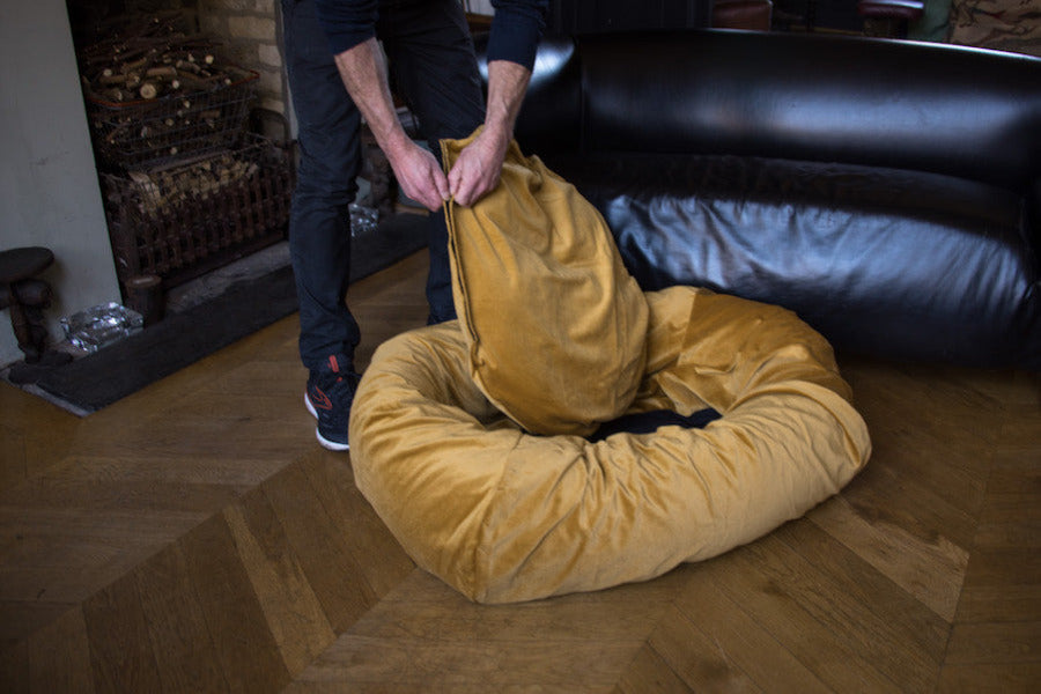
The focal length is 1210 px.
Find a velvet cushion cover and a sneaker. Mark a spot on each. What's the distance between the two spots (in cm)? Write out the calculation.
Velvet cushion cover: pixel (614, 481), depth ≈ 188.7 cm
Sneaker: pixel (332, 400), depth ≈ 226.7 cm
Gap across the image ≈ 51.3 cm
Depth gap = 226.7 - 188.7 = 38.0 cm
Total distance = √(gap across the image² + depth gap²) = √(51.3² + 38.0²) = 63.8 cm
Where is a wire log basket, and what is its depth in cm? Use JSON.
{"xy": [199, 212], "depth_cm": 293.8}
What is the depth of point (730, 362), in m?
2.244
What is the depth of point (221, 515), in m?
2.086
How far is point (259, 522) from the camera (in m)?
2.069
